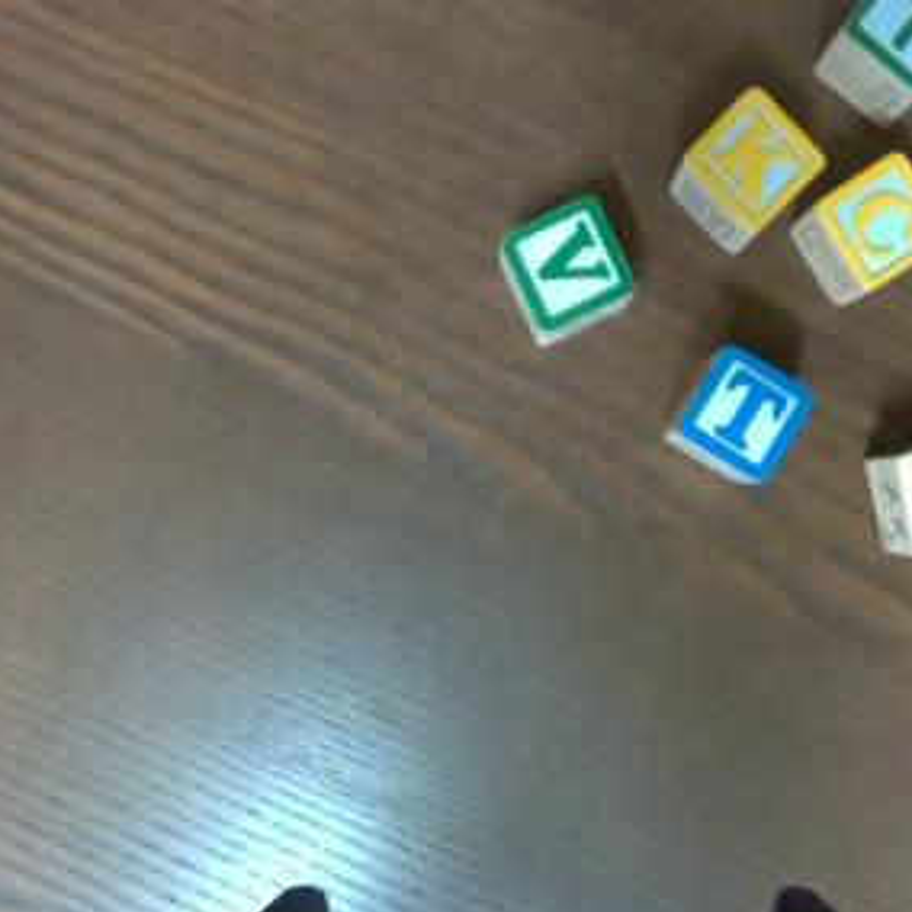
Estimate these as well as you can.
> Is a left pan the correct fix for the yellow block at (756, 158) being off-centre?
no
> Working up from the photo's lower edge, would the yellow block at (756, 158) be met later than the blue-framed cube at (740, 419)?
yes
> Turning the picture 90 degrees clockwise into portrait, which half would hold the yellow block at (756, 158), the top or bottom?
bottom
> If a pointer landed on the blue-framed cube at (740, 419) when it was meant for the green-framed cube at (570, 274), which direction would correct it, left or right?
left
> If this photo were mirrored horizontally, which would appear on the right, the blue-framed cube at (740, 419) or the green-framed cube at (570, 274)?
the green-framed cube
